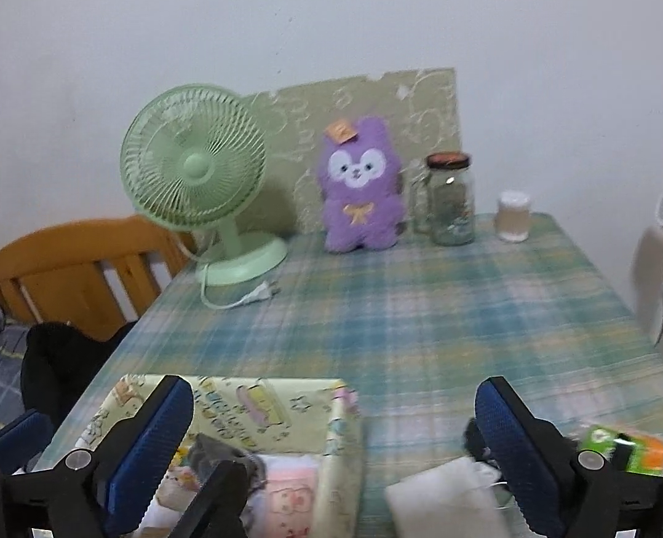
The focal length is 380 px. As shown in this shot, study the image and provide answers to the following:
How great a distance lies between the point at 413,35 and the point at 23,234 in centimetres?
110.5

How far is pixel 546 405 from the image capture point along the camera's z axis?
292 millimetres

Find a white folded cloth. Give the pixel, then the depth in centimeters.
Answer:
(448,524), 20.4 centimeters

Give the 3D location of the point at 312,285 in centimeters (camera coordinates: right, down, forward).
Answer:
(-2.8, 2.5, 55.8)

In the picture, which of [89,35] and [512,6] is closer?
[512,6]

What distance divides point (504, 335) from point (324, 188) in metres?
0.375

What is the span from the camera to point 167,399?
0.316 ft

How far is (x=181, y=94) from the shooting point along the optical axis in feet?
1.450

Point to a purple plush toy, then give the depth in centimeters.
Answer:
(361,186), 58.7 centimeters

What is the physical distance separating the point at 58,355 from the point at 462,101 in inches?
40.08

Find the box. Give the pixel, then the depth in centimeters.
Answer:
(337,530), 17.2 centimeters

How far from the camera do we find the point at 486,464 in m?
0.243

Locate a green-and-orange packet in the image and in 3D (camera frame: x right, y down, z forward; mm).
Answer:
[626,447], at (210, 126, 186)

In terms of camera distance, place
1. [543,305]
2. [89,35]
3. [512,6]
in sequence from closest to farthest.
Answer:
[543,305] → [512,6] → [89,35]

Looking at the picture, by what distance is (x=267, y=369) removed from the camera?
41.5 cm

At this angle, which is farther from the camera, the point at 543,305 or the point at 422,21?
the point at 422,21

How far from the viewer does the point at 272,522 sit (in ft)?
0.750

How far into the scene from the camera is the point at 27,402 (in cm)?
64.2

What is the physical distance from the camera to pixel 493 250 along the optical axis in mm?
556

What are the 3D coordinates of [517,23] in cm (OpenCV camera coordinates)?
(32.1, -43.0, 49.8)

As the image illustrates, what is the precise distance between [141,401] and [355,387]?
206 mm
